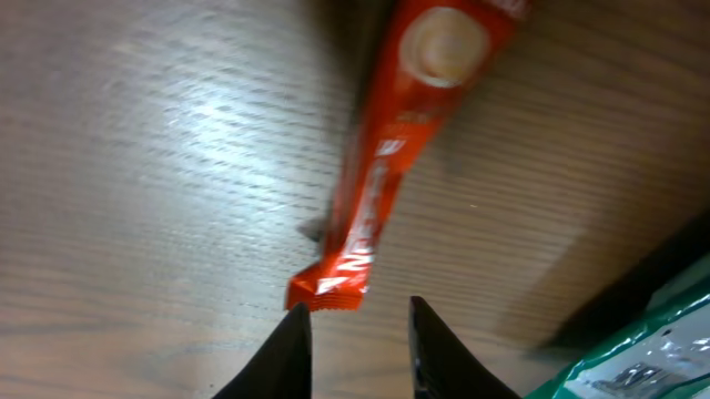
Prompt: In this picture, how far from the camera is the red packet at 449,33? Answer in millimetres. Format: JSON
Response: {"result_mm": 77}

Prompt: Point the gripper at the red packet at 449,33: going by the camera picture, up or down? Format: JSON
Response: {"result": "up"}

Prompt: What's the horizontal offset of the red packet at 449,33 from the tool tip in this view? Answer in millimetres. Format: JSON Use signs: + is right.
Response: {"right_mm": 21}

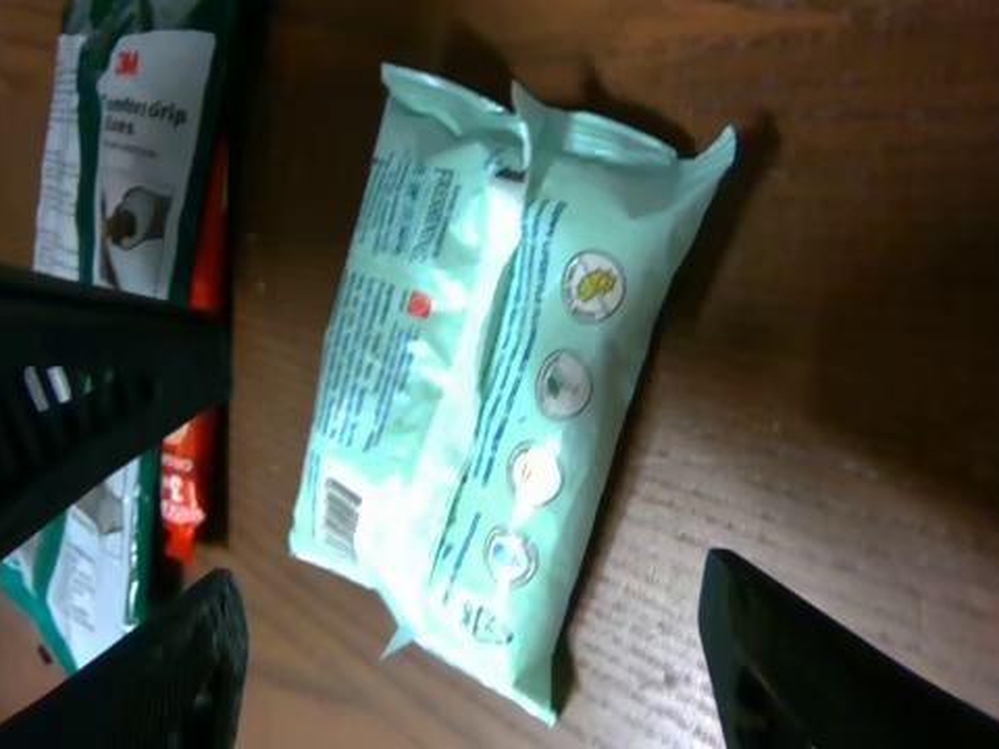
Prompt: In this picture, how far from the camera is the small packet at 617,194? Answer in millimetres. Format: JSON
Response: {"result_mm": 123}

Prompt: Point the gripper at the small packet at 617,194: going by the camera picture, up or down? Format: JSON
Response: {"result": "up"}

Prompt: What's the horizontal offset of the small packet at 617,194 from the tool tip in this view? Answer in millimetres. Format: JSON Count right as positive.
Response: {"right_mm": 29}

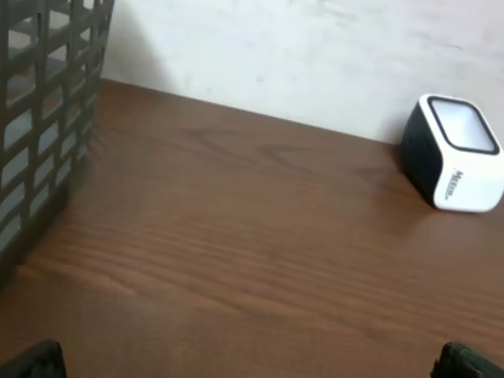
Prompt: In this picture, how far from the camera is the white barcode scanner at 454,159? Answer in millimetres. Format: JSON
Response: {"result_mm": 479}

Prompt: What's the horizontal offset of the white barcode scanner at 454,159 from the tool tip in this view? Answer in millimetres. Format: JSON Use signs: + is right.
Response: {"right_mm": 214}

